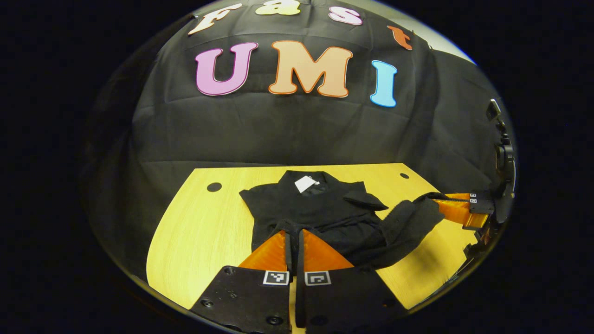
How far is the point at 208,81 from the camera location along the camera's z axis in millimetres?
428

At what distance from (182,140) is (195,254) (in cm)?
56.9

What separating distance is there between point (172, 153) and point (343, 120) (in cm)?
83.3

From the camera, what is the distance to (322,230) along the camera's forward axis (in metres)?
0.278

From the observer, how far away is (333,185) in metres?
0.446

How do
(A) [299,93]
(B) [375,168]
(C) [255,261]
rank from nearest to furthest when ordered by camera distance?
(C) [255,261] < (A) [299,93] < (B) [375,168]

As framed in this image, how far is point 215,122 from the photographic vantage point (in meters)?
0.516

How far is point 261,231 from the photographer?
266mm

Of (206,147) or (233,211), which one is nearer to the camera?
(233,211)

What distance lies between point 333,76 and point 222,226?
701 mm

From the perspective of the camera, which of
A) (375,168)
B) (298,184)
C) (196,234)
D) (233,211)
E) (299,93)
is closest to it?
(196,234)

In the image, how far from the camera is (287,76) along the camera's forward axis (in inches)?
18.37

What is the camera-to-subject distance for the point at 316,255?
0.090m

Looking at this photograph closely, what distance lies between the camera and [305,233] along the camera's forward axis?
126 mm

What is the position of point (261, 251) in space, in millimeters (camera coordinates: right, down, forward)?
(-27, 71, 94)

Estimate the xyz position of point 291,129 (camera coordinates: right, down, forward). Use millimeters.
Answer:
(-24, -186, 587)

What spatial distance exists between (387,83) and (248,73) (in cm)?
64.4

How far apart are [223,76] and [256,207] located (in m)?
0.579

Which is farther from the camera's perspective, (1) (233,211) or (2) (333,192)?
(2) (333,192)

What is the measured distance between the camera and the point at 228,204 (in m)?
0.350

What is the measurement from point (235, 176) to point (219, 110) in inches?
12.61

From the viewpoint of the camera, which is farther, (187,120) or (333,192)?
(187,120)

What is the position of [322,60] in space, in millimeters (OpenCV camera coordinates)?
(106, -508, 439)
